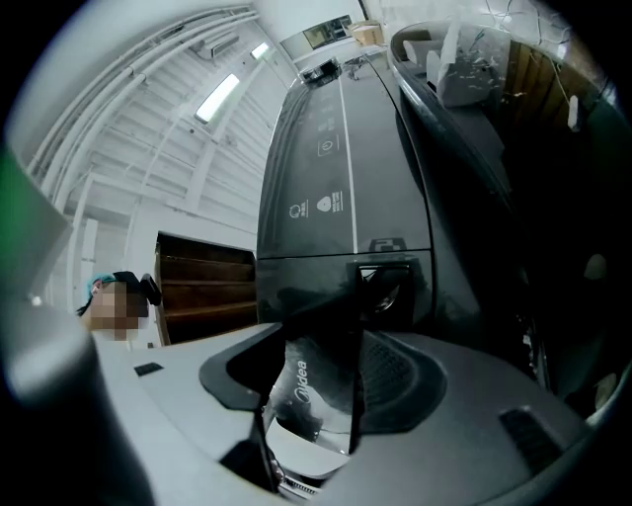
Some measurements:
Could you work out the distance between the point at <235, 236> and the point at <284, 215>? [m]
1.90
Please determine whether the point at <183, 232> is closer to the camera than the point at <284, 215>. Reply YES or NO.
NO
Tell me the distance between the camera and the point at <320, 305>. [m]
0.09
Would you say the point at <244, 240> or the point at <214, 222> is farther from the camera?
point at <244, 240>
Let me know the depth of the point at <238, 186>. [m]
2.00
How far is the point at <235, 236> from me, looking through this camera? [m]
1.71
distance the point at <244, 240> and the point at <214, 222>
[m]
0.46
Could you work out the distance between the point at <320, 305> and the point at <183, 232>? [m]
1.68
